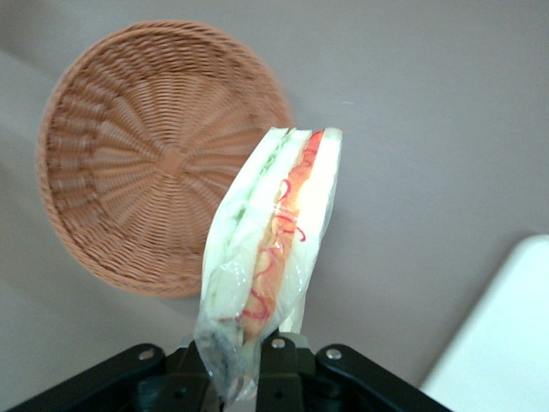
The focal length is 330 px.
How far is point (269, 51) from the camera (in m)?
0.391
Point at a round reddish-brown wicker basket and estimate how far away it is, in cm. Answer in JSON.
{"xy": [157, 116], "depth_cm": 39.5}
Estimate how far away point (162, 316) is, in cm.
41.6
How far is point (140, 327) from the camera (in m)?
0.420
